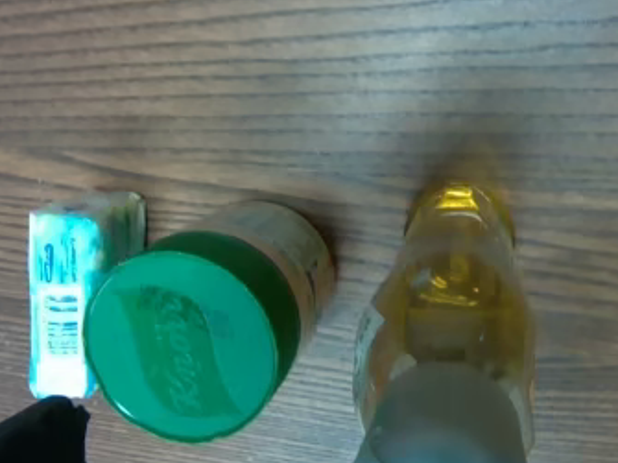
how far apart the bottle @ x=443, y=288 and the small packet @ x=58, y=288
(in inches) -> 6 inches
what is distance of the bottle @ x=443, y=288 to the camera
(in inches) -> 5 inches
The spot at x=190, y=310 — depth? (in inches) -> 8 inches
Please tell me whether the jar @ x=185, y=342 or the spot at x=364, y=189 is farther from the camera. -> the spot at x=364, y=189
